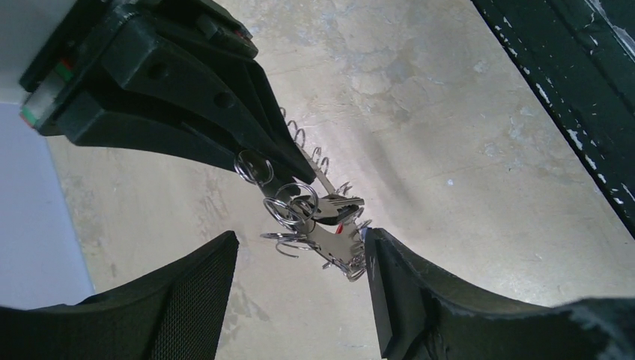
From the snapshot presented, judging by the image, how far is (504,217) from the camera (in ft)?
0.941

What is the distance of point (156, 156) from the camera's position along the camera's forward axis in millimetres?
486

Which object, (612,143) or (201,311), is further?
(612,143)

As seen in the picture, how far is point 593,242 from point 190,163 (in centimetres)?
45.9

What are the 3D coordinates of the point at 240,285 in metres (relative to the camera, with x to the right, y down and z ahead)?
(-0.107, 0.134, 0.419)

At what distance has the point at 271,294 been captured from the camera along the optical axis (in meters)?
0.398

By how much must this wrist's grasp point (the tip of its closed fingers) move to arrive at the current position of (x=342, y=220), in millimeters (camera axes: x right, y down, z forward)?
(19, -4, 29)

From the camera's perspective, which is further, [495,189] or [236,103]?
[495,189]

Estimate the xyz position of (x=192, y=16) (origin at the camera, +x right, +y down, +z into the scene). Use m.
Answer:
(-0.059, -0.075, 0.145)

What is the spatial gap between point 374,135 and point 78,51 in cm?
26.8

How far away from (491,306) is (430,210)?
25.4 cm

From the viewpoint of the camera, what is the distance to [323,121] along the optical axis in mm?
362

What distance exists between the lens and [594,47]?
25.3cm

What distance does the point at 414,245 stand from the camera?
32.1cm

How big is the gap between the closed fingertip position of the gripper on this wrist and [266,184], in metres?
0.035

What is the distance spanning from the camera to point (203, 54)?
140mm

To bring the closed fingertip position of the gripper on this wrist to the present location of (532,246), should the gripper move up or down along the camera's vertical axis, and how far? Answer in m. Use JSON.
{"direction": "down", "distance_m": 0.031}

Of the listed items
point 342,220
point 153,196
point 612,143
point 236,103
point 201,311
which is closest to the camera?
point 201,311

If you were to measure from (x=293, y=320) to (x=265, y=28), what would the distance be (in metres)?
0.356

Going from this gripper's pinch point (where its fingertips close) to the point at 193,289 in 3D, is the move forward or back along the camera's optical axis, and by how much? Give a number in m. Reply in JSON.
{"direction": "back", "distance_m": 0.061}

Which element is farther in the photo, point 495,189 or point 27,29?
point 495,189

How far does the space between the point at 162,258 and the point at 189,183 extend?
0.128 metres

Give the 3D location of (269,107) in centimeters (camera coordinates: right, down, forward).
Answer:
(-3.1, -4.4, 18.9)

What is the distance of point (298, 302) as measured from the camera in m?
0.381

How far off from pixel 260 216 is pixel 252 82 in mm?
243

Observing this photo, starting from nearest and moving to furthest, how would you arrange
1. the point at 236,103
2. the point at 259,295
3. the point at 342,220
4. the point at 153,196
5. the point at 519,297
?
the point at 236,103
the point at 342,220
the point at 519,297
the point at 259,295
the point at 153,196

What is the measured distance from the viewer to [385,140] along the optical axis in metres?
0.333
